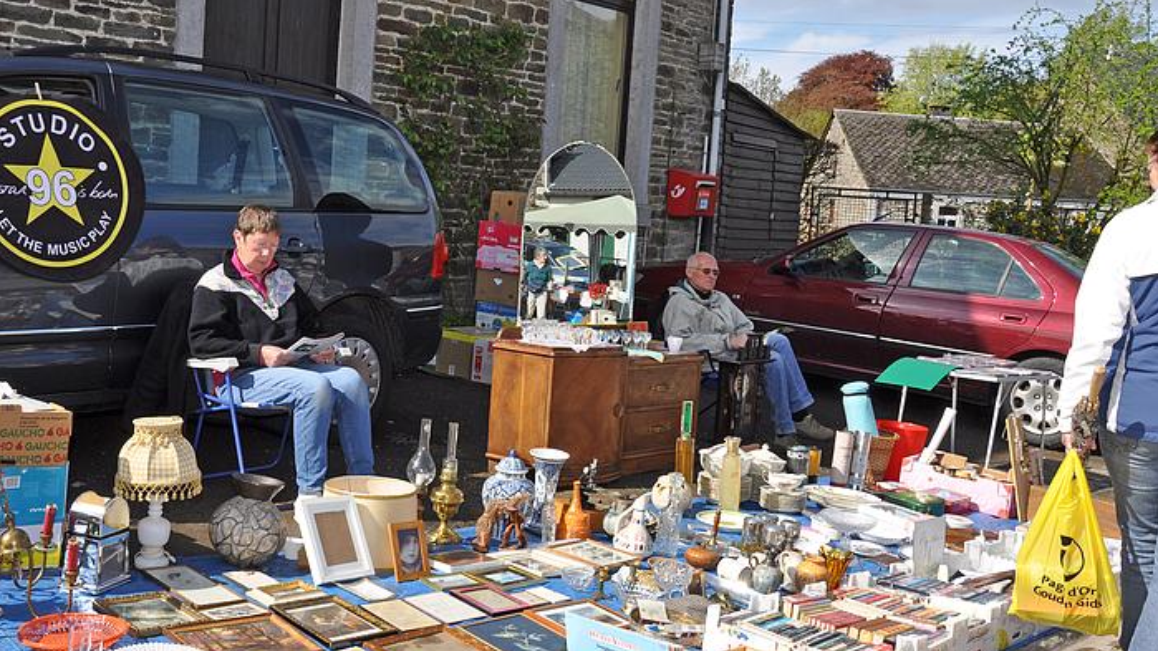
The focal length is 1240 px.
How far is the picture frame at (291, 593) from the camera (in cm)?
436.9
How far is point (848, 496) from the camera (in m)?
6.33
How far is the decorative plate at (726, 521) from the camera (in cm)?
589.1
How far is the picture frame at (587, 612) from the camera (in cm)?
445.3
